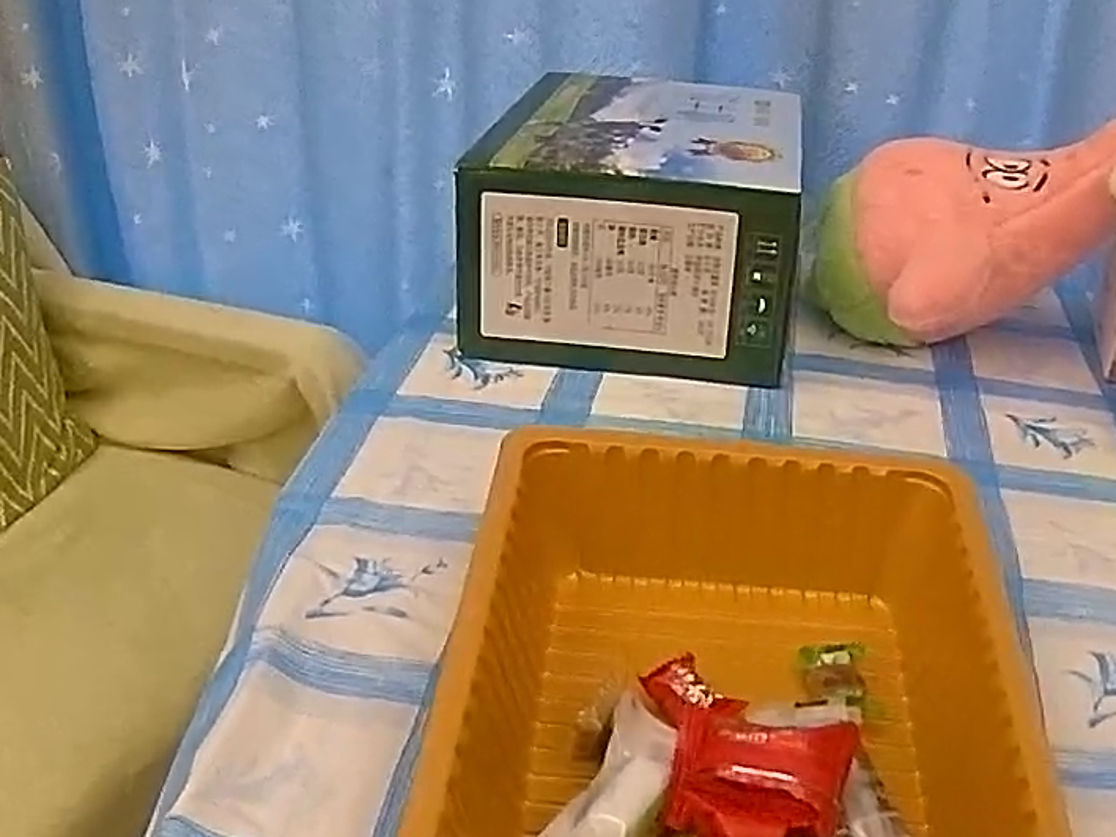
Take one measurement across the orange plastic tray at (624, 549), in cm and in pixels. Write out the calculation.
Physical size ≈ 21.4 cm
Opposite edges: (436, 686), (1042, 733)
Apparent size = √((1042 − 436)² + (733 − 686)²) = 608 px
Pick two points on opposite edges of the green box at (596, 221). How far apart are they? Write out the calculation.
Physical size ≈ 20.0 cm
Opposite edges: (456, 208), (798, 241)
Apparent size = √((798 − 456)² + (241 − 208)²) = 344 px
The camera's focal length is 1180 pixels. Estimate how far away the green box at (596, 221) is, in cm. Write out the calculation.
Depth = focal length × physical size / apparent size = 1180 × 20.0 / 344 = 68.6 cm
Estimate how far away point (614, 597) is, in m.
0.545
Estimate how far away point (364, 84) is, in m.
1.097
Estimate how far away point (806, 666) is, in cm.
50.2
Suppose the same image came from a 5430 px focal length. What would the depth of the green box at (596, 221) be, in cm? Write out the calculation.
Depth = focal length × physical size / apparent size = 5430 × 20.0 / 344 = 315.7 cm
